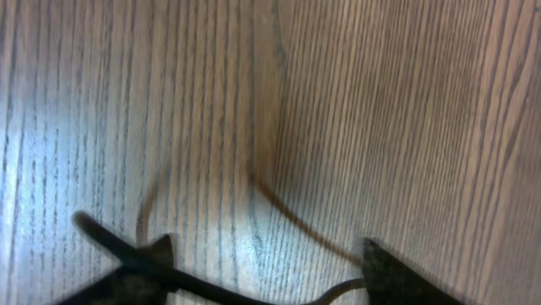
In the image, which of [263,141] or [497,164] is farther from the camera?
[497,164]

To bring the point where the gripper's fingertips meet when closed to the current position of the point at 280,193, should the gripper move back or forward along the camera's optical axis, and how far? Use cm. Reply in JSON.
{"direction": "forward", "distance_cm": 5.9}

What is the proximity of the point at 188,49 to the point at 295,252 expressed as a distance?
125 millimetres

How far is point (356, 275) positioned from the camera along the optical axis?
0.169 m

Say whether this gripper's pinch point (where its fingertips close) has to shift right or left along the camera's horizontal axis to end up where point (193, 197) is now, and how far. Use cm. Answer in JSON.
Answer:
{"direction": "left", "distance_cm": 4.0}

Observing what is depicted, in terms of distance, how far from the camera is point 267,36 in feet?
0.474

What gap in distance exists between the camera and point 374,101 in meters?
0.159

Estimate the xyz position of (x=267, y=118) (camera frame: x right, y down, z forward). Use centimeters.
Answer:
(-0.2, -1.9, 14.9)

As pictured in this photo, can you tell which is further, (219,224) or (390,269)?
(219,224)

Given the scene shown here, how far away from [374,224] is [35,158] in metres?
0.184

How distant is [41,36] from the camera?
0.125 m

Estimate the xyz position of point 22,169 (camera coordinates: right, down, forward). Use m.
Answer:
(-0.118, 0.008, 0.129)

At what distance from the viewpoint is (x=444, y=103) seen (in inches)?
6.62

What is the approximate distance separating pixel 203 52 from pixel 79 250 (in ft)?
0.387

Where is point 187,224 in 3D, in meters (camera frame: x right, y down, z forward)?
(-0.045, 0.038, 0.146)

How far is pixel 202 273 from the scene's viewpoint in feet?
0.493

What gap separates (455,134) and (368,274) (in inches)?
5.24

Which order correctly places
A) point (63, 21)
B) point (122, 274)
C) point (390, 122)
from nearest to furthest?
point (122, 274), point (63, 21), point (390, 122)

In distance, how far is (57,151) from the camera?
131mm

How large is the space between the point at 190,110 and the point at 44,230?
92 millimetres

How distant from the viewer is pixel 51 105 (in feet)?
0.422

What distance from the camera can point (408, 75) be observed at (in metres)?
0.162

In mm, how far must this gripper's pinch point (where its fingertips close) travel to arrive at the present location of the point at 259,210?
58

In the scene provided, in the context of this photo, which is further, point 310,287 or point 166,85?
point 310,287

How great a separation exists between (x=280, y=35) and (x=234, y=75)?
1.29 inches

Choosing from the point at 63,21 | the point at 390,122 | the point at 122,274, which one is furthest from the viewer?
the point at 390,122

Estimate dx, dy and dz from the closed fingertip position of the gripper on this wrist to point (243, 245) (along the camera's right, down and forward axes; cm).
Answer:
(-1.5, 1.8, 5.8)
